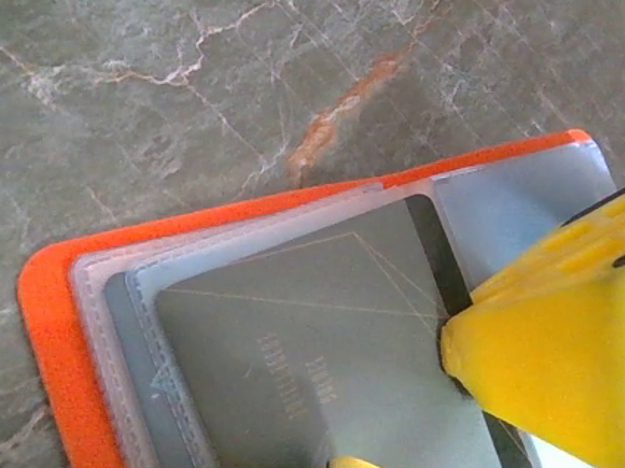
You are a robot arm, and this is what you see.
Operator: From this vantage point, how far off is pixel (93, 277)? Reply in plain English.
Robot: Looking through the camera, pixel (93, 277) is about 9.3cm away.
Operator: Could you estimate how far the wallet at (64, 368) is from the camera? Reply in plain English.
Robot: Seen from the camera, the wallet at (64, 368) lies at a depth of 8.8cm.
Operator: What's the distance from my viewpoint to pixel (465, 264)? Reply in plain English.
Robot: From the lens, pixel (465, 264) is about 11.8cm away.
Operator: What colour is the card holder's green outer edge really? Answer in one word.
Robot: Orange
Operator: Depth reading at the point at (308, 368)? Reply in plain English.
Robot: Looking through the camera, the point at (308, 368) is about 9.9cm away.
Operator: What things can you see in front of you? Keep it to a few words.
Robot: An orange-edged wallet with clear sleeves, yellow gripper fingers, a stone-like surface
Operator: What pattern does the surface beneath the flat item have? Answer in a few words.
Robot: Marble-like veins, pale and rusty
